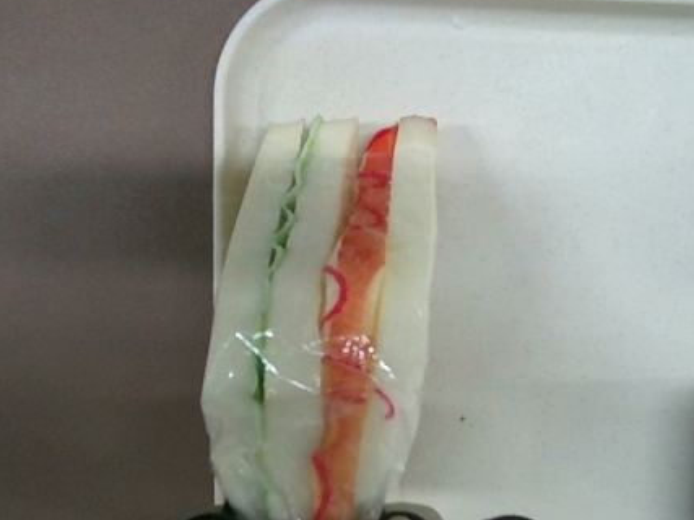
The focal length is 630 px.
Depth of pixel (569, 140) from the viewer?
19.4 cm
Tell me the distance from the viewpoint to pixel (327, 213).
16.2 cm
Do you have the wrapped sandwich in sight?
yes
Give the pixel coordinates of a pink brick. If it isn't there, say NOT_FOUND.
NOT_FOUND
